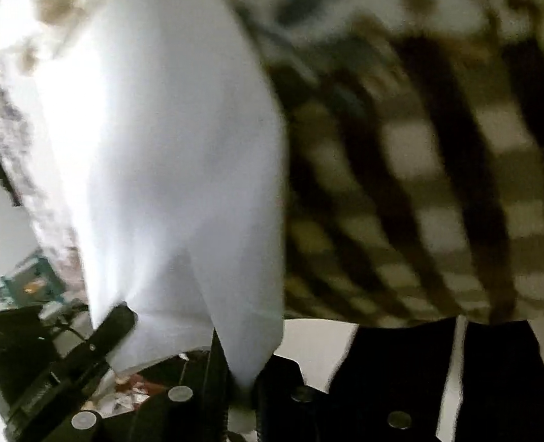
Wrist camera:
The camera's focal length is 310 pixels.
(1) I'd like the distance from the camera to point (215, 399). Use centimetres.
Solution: 7.5
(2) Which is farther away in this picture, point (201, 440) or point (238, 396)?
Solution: point (238, 396)
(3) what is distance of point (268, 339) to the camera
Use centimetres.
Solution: 9.8
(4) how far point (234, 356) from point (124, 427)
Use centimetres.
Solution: 4.4
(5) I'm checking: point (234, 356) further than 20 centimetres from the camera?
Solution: no
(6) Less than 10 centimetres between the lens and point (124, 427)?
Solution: yes
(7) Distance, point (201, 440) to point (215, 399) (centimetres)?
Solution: 1.4
